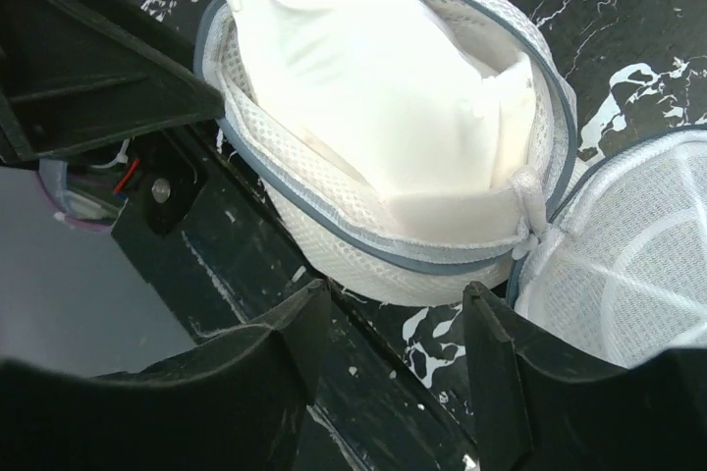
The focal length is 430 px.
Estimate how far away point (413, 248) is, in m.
0.194
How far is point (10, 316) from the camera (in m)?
0.443
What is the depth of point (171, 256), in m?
0.347
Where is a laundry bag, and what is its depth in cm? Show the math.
Position in the image: (413, 216)
Edges: (239, 153), (575, 153)
Span in the image = 575 - 239 = 336 px
Physical span ≈ 15.9 cm
Depth = focal length * physical span / span in the image = 430 * 15.9 / 336 = 20.3 cm
